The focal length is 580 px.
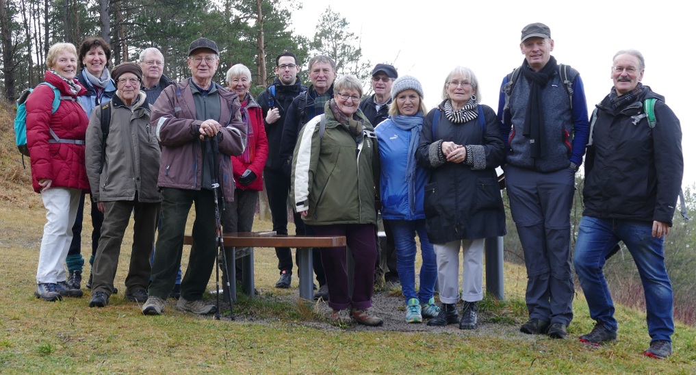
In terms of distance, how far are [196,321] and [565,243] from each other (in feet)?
9.68

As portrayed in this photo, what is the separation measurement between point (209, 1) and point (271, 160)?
20.0 m

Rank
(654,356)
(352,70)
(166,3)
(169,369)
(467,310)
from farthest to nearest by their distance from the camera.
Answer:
(352,70)
(166,3)
(467,310)
(654,356)
(169,369)

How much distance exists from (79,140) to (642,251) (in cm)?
485

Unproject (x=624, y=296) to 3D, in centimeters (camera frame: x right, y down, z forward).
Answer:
(502, 198, 1059)

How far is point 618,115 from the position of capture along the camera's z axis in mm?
4273

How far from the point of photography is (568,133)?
4551mm

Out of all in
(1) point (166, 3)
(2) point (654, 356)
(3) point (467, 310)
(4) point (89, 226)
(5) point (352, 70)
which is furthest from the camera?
(5) point (352, 70)

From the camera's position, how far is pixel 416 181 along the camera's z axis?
5.06m

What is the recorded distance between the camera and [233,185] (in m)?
5.04

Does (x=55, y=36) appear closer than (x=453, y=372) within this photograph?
No

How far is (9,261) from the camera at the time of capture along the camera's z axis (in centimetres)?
767

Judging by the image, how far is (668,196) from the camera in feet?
13.1

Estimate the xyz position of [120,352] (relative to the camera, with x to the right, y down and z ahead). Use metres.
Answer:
(-1.43, 1.04, 3.66)

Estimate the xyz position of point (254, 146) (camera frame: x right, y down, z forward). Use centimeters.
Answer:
(-96, -43, 599)

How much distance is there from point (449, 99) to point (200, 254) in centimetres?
251

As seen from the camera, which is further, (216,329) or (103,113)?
(103,113)

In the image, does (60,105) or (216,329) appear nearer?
(216,329)

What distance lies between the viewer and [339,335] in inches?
174

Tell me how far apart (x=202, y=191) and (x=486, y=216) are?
7.72 feet

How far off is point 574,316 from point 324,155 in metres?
2.88

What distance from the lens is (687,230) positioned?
30.0 m

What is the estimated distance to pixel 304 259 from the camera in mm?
5219
